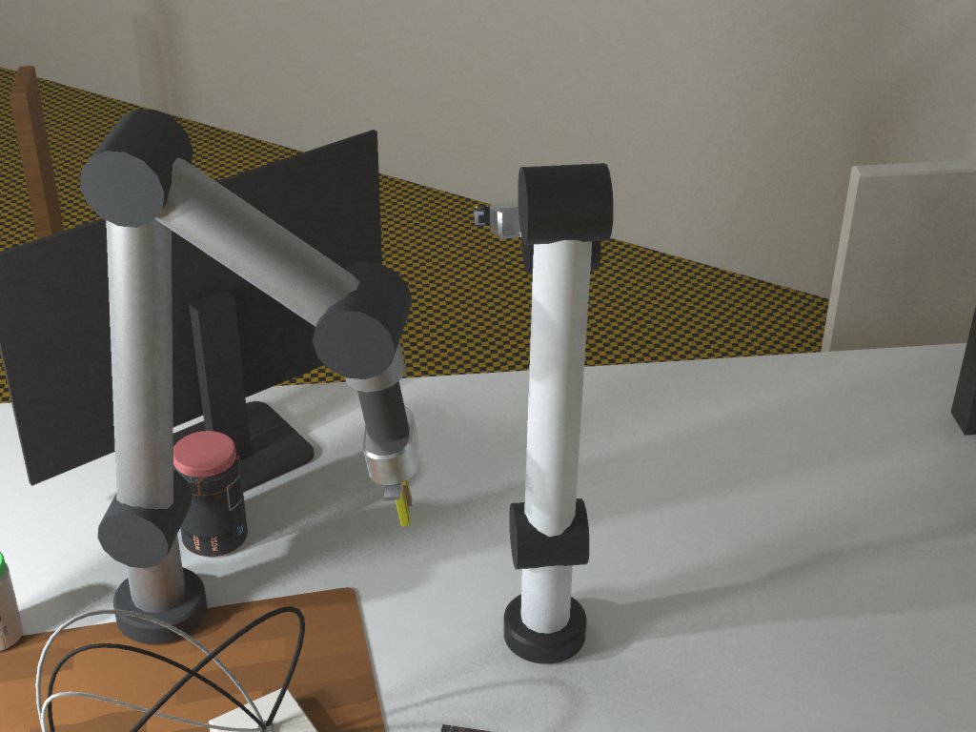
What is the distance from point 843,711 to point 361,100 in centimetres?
263.1

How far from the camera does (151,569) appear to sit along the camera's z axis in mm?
1827

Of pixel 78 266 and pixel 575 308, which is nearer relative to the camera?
pixel 575 308

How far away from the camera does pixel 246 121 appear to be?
4.298 metres

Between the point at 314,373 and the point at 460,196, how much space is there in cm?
86.9

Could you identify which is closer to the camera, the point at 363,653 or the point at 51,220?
the point at 363,653

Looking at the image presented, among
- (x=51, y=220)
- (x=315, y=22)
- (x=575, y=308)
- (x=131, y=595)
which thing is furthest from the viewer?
(x=315, y=22)

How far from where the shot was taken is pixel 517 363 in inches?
134.89

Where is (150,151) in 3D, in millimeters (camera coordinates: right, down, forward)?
(-334, -213, 1491)

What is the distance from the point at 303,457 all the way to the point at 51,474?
1.166ft

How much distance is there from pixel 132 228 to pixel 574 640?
73.5 centimetres

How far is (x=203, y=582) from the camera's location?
6.453 ft

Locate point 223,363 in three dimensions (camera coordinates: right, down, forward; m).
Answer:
(-0.359, -0.003, 2.049)

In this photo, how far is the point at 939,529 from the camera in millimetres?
2063

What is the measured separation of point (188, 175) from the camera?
1521mm

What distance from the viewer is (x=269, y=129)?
4.270m

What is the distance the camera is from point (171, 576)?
1.849m

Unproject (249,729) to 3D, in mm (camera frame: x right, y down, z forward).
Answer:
(-270, 411, 1704)

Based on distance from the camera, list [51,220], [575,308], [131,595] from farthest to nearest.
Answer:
1. [51,220]
2. [131,595]
3. [575,308]

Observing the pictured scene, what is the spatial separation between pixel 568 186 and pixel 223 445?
691mm

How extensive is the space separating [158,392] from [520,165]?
233.6 centimetres

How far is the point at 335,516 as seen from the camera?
2075mm

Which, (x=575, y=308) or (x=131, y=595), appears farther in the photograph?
(x=131, y=595)
